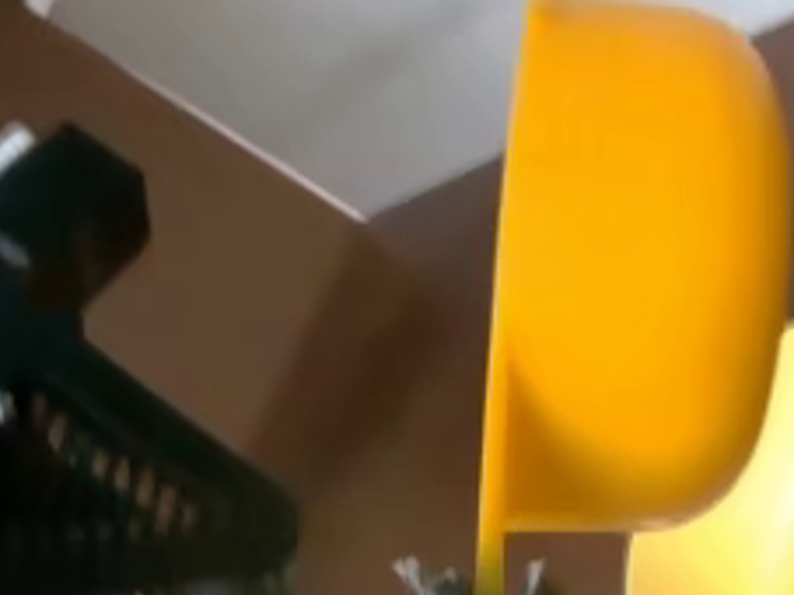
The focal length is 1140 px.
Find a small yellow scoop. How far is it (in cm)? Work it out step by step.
Position in the image: (648, 176)
Opposite edges: (619, 530), (664, 7)
Apparent size = sqrt((664 - 619)^2 + (530 - 7)^2) = 525 px
True size: about 5.1 cm
Depth = focal length * true size / apparent size = 1140 * 5.1 / 525 = 11.1 cm
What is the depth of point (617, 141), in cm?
10.3
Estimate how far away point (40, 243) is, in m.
0.277
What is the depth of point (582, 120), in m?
0.104
